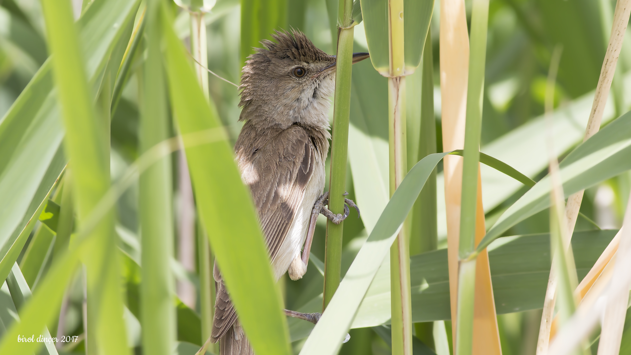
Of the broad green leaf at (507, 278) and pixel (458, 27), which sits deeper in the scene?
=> the broad green leaf at (507, 278)
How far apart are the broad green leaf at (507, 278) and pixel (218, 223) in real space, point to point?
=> approximately 11.0 cm
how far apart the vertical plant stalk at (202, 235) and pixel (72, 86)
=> approximately 10.8 cm
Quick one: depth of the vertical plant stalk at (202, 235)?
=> approximately 18.8 cm
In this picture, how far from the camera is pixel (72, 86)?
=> approximately 8.6 cm
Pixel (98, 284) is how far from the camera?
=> approximately 8.8 cm
